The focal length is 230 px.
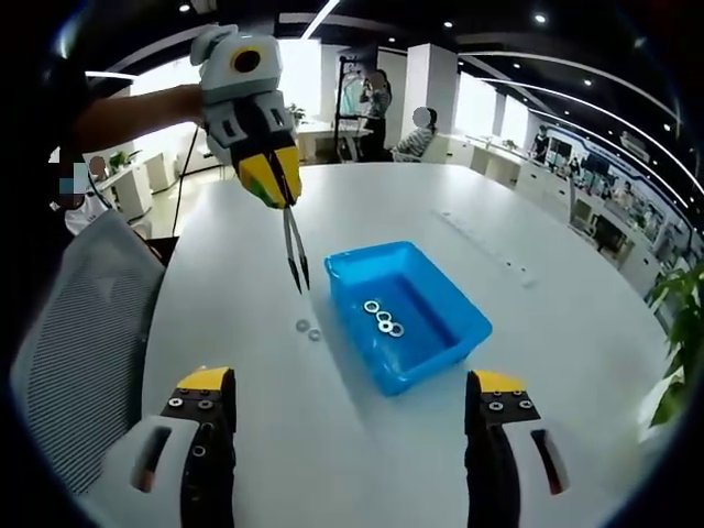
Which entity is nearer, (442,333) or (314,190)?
(442,333)

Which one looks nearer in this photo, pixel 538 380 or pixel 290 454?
pixel 290 454

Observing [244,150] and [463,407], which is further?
[463,407]

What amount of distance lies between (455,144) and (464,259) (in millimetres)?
3389

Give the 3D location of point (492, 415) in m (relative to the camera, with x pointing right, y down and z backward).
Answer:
(0.071, 0.075, -0.086)

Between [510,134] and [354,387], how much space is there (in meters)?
6.186

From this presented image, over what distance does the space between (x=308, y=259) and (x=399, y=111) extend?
449.8 centimetres

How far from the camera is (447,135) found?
3.217 metres

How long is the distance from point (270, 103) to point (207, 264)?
274mm

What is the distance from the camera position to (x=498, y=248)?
0.414 m

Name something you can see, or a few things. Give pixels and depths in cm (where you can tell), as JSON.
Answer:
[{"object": "mesh chair", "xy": [77, 363]}, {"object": "container", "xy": [441, 330], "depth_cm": 25.2}, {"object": "tweezers", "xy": [300, 263]}]

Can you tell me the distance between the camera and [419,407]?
0.184m

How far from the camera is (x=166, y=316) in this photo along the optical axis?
0.240 m

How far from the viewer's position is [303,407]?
0.180m

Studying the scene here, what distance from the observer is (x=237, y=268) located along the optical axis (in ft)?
1.071

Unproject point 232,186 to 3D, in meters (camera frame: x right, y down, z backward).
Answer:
(-0.379, -0.259, -0.627)

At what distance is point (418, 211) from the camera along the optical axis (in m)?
0.512

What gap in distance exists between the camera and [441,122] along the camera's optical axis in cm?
351.4
